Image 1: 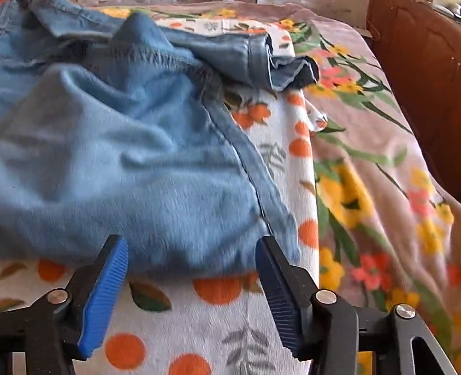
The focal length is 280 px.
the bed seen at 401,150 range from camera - 615mm.
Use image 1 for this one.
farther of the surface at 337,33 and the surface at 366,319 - The surface at 337,33.
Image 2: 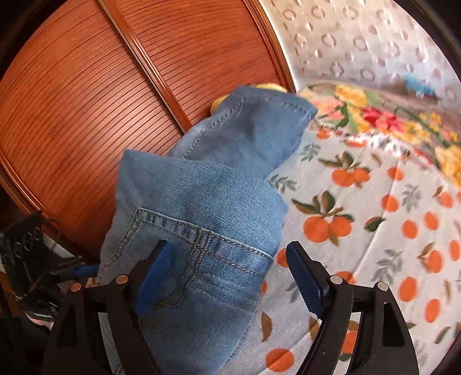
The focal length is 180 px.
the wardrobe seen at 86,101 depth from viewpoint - 430mm.
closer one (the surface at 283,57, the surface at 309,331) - The surface at 309,331.
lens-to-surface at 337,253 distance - 247mm.
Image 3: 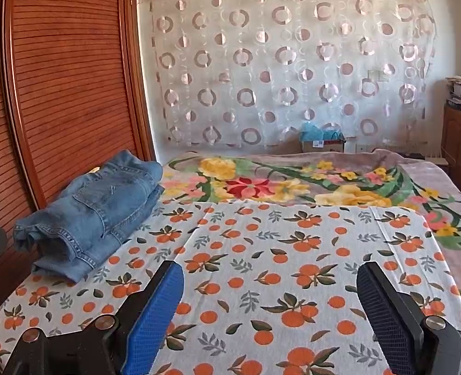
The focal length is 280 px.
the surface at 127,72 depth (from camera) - 1169mm.
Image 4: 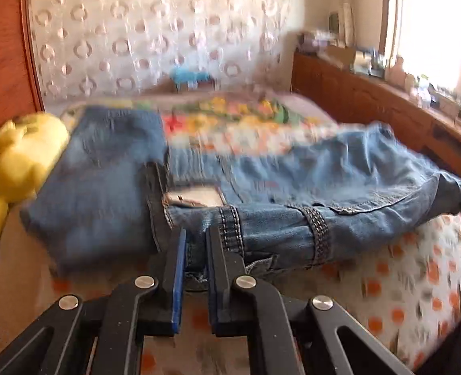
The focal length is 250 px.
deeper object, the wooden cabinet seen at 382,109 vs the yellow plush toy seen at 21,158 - The wooden cabinet.
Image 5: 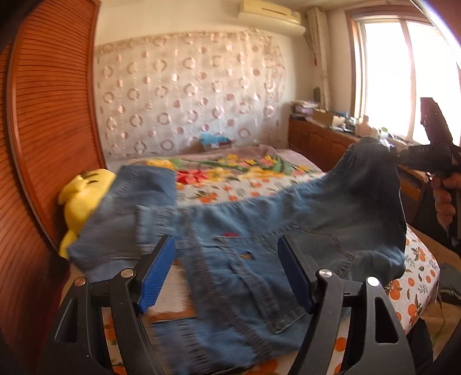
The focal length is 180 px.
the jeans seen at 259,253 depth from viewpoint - 215mm.
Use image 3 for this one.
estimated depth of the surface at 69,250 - 467mm.
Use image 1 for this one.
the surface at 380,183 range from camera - 545mm.
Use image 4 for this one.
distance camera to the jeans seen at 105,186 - 230mm.
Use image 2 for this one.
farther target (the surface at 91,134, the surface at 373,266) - The surface at 91,134.
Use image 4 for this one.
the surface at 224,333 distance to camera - 69mm.
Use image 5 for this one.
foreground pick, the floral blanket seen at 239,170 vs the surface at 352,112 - The floral blanket seen at 239,170.
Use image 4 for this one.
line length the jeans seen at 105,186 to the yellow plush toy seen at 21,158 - 441mm.
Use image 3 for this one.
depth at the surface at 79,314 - 407mm.
